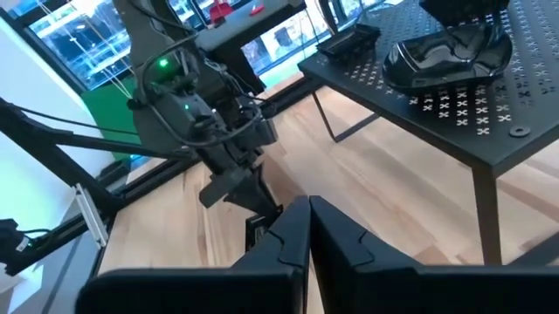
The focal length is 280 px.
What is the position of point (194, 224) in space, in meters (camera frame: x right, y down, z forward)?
(-0.160, 0.118, 0.499)

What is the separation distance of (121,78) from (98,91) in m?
0.30

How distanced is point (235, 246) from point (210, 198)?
0.13 m

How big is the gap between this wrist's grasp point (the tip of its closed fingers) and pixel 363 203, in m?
0.28

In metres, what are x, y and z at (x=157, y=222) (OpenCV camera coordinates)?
(-0.251, 0.129, 0.556)

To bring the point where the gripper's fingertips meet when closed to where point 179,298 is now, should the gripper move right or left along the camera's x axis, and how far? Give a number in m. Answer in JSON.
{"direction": "left", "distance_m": 0.024}

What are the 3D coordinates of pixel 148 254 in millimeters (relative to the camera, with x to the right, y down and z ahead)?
(-240, 170, 494)

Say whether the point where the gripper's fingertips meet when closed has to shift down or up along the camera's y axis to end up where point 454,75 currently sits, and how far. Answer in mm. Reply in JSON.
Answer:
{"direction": "up", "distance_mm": 78}

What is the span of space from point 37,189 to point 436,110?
3.73 metres

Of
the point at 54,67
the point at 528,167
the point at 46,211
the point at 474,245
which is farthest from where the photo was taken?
the point at 54,67

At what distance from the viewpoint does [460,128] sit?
0.18 meters

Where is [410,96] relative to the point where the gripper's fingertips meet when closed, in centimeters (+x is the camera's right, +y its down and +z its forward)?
(9.3, -6.9, 12.5)

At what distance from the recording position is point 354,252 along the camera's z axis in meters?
0.06

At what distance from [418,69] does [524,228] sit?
18.7 centimetres

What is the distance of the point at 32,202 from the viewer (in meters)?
2.74

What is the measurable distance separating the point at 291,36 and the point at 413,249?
3.39 m

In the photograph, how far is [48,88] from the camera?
297.0cm

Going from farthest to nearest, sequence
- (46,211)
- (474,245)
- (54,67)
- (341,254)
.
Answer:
1. (54,67)
2. (46,211)
3. (474,245)
4. (341,254)

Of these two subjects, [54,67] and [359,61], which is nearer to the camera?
[359,61]

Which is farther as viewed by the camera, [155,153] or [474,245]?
[155,153]

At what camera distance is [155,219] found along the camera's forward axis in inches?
22.45

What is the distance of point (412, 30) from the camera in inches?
12.88

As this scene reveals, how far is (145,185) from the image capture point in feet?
2.20

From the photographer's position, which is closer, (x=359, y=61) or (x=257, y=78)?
(x=359, y=61)

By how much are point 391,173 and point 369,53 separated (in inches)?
6.32

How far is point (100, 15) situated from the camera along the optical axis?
2974 mm

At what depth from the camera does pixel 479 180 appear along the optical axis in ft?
0.57
